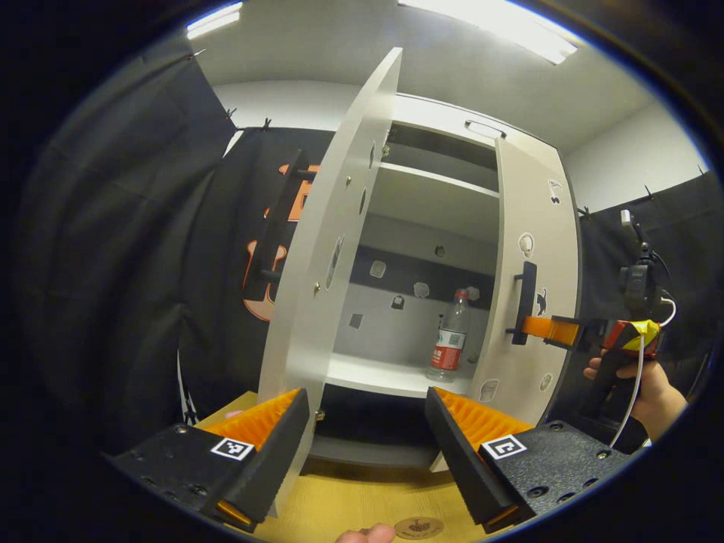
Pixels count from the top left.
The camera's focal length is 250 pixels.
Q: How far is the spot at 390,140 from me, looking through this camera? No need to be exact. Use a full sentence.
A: In camera coordinates, the spot at 390,140 has a depth of 525 mm.
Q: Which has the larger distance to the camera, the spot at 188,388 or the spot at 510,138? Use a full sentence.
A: Given the spot at 188,388 and the spot at 510,138, the farther one from the lens is the spot at 188,388.
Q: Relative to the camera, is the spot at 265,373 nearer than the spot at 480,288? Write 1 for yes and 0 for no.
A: 1
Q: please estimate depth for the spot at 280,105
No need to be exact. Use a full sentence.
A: The spot at 280,105 has a depth from the camera of 1004 mm.
